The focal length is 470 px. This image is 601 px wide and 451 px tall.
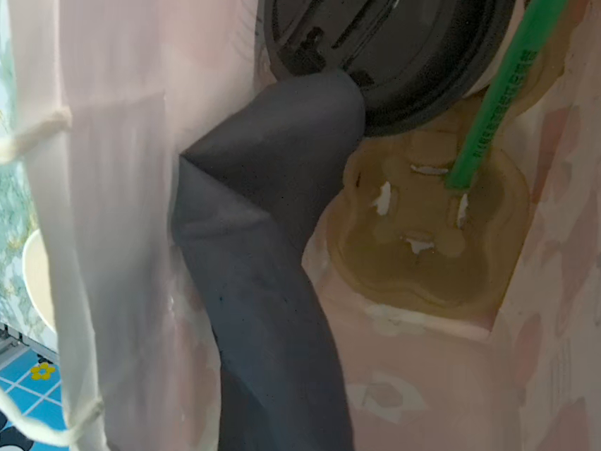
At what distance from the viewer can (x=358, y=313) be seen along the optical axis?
1.006ft

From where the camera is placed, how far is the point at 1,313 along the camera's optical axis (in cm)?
54.4

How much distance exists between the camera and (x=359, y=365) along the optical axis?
0.859 feet

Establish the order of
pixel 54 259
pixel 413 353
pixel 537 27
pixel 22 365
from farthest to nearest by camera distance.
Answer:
pixel 22 365 > pixel 413 353 > pixel 537 27 > pixel 54 259

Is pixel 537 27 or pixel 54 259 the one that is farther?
pixel 537 27

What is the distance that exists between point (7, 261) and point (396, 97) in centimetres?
51.8

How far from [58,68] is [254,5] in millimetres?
94

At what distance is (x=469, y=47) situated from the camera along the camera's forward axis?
163 millimetres

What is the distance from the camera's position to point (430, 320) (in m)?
0.308

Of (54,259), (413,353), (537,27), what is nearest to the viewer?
(54,259)

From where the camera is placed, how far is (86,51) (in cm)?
9.1

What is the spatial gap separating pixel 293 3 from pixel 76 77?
0.097 metres

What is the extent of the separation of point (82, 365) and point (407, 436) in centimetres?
15.9

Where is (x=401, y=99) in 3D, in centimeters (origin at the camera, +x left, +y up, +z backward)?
(-3.2, 3.9, -16.8)

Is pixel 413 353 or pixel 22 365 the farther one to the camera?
pixel 22 365

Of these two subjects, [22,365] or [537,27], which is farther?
[22,365]

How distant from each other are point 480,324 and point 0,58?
46.1 centimetres

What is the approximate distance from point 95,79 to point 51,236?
33 millimetres

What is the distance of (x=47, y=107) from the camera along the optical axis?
0.085m

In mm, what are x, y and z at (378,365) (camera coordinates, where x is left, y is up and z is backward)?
(-38, -68, -265)

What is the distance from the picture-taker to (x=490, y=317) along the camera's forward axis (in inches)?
11.75

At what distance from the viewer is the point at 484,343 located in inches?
11.65

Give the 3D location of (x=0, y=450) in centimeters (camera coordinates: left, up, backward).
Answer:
(33.1, -23.6, -47.1)
